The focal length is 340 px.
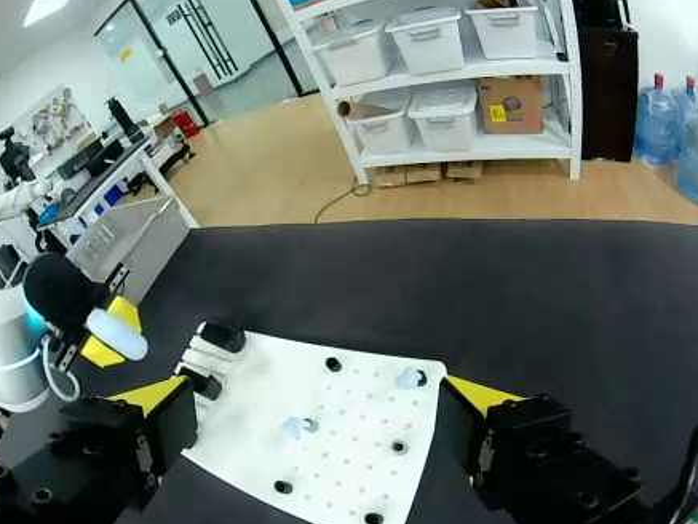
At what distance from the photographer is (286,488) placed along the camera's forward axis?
22.3cm

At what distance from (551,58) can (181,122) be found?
413.5 cm

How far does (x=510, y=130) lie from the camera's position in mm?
1438

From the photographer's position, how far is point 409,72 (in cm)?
126.2

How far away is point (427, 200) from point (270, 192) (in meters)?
1.07

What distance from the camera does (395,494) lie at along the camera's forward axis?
0.21 m

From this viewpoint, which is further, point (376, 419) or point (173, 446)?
point (376, 419)

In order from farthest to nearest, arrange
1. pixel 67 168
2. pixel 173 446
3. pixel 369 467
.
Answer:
1. pixel 67 168
2. pixel 369 467
3. pixel 173 446

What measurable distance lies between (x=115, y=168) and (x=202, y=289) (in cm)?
154.5

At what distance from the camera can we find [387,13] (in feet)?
4.67

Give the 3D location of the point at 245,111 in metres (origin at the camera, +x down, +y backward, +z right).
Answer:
(-1.905, -3.805, -1.277)

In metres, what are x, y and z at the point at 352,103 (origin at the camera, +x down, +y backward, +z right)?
(-0.740, -1.455, 0.023)

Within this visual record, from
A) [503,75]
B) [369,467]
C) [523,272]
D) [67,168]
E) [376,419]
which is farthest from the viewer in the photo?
[67,168]

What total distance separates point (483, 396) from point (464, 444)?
15 millimetres

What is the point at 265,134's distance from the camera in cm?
294.9

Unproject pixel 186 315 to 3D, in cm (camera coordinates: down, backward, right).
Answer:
(7.5, -43.1, -22.7)

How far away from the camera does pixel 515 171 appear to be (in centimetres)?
151.6

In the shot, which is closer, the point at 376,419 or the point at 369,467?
the point at 369,467

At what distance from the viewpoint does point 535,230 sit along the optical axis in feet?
1.09

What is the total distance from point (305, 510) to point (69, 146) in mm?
4636

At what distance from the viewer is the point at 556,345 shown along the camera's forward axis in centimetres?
24.5

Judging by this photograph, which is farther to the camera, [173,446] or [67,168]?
[67,168]

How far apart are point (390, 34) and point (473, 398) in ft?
5.21
